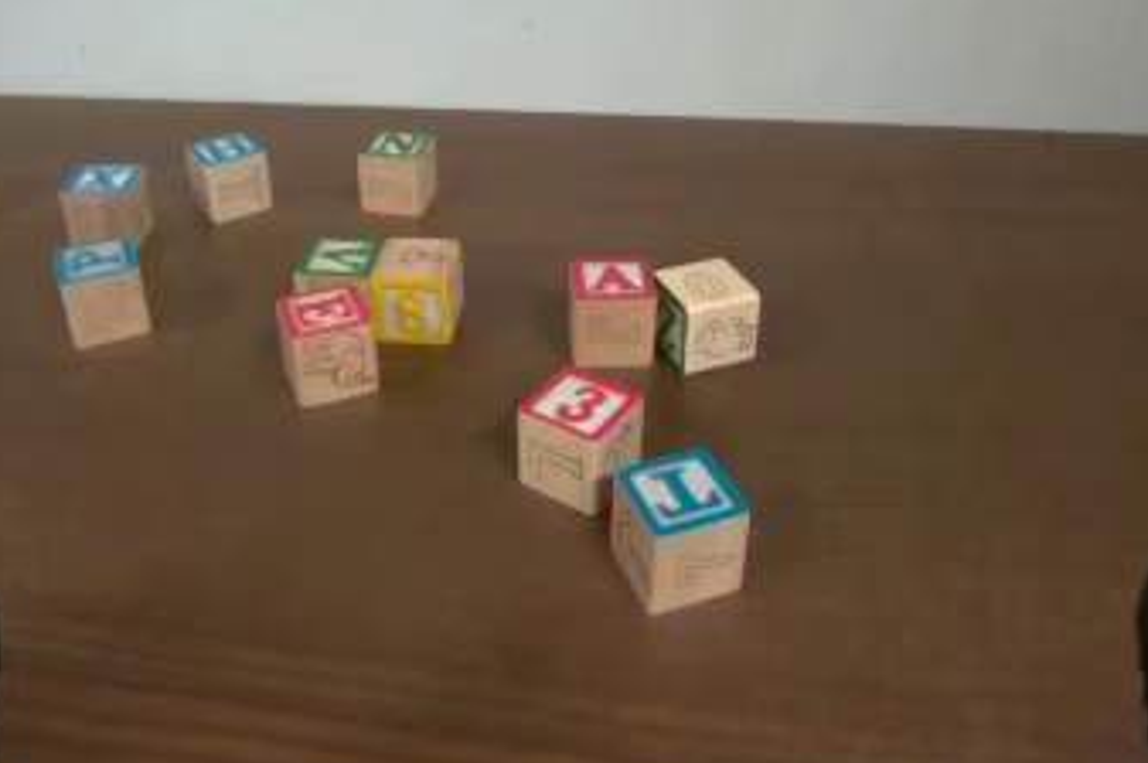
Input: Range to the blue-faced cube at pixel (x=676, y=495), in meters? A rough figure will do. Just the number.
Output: 0.32
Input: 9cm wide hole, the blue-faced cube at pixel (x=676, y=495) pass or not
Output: Yes.
